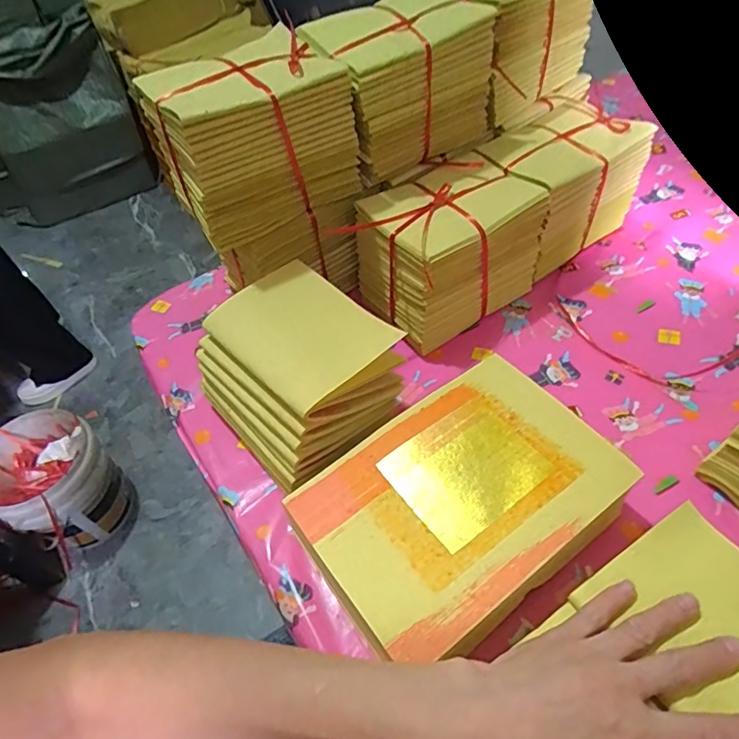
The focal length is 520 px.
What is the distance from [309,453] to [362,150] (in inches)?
11.72

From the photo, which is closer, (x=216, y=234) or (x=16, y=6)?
(x=216, y=234)

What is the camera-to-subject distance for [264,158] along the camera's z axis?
456 millimetres

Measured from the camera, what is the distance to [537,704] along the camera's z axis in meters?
0.273

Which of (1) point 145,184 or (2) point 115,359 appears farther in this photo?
(1) point 145,184

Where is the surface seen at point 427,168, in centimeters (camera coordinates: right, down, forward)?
(6.5, -22.4, 57.3)

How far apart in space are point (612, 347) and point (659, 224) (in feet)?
0.746

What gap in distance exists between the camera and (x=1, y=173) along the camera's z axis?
2121mm

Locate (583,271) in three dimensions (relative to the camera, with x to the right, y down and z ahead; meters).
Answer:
(0.256, -0.117, 0.615)

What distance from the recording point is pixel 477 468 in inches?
15.76

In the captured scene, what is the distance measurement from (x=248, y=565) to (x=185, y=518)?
0.683 feet

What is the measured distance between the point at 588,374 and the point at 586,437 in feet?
0.444

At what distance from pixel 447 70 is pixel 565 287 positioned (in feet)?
0.877

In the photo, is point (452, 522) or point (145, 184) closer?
point (452, 522)

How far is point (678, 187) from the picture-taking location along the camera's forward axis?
69.5cm

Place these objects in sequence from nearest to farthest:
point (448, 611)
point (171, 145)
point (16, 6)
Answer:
point (448, 611)
point (171, 145)
point (16, 6)

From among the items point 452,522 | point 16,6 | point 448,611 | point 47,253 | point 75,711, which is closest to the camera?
point 75,711

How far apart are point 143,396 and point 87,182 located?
1.167 metres

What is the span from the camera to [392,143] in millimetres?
517

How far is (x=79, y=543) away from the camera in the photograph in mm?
1206

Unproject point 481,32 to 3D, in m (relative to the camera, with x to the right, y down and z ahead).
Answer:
(0.106, -0.318, 0.486)

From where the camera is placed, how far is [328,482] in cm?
40.4

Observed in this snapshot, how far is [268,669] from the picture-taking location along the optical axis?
28.5 centimetres
